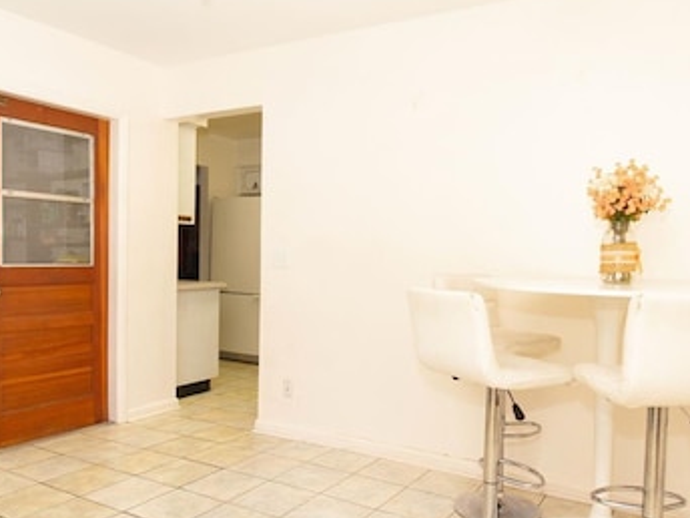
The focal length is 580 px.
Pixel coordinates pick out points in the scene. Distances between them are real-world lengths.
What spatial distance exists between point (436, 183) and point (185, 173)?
2.44 metres

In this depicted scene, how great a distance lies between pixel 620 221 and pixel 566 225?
471 millimetres

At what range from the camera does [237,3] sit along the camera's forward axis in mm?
3219

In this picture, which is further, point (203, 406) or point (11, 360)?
point (203, 406)

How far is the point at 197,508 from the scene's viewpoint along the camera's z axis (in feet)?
8.66

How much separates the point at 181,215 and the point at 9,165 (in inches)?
57.4

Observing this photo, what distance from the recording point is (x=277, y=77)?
381cm

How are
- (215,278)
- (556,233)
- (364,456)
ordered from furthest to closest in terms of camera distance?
(215,278)
(364,456)
(556,233)

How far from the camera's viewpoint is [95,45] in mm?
3878

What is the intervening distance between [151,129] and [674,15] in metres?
3.32

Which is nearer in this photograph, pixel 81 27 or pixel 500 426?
pixel 500 426

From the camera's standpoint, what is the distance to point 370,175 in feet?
11.4

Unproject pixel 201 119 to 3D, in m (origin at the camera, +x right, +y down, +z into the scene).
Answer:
(-1.04, -1.01, 4.35)

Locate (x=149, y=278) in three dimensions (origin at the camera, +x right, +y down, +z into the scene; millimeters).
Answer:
(-1386, 145, 4178)

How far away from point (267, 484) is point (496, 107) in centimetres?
230

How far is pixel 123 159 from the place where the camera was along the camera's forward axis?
4.01 meters

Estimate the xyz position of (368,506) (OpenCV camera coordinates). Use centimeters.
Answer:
(11, 118, 268)

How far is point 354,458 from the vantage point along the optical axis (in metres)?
3.34

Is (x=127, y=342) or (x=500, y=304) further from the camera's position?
(x=127, y=342)

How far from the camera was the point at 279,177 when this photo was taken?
380 centimetres

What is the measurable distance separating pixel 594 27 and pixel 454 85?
74 centimetres

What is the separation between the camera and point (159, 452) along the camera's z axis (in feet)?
11.2

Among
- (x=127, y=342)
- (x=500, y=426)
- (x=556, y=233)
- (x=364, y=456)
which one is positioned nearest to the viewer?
(x=500, y=426)
